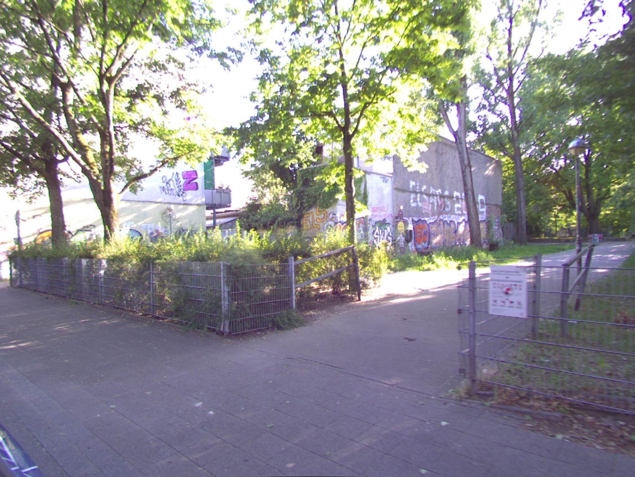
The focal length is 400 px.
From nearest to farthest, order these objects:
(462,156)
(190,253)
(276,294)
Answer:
(276,294)
(190,253)
(462,156)

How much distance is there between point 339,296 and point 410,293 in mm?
1986

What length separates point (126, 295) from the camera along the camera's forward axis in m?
8.36

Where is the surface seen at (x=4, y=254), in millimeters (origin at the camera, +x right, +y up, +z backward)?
(-14489, -738, -18130)

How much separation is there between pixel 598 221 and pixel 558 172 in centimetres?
746

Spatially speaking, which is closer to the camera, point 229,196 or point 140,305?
point 140,305

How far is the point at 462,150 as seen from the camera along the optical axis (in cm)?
2518

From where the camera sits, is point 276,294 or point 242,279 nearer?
point 242,279

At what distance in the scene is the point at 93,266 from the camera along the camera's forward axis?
30.9 feet

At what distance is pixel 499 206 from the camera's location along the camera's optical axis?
36236mm

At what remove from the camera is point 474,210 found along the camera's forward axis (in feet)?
83.2

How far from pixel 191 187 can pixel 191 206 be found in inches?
48.2

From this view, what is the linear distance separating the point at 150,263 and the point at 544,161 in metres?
43.1

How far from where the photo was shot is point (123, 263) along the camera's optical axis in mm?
8376

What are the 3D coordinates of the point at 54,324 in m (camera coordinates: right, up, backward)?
(-5.11, -1.62, -7.64)

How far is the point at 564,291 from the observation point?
3.10m

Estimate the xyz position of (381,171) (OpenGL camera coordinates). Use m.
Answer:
(3.75, 3.80, -23.01)

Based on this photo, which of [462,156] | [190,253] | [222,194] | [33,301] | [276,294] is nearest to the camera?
[276,294]

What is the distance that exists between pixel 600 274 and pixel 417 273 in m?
5.72

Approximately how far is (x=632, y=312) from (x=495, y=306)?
2.13 metres

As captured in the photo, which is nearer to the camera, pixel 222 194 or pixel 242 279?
pixel 242 279

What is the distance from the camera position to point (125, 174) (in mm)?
18354

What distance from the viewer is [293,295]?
689cm
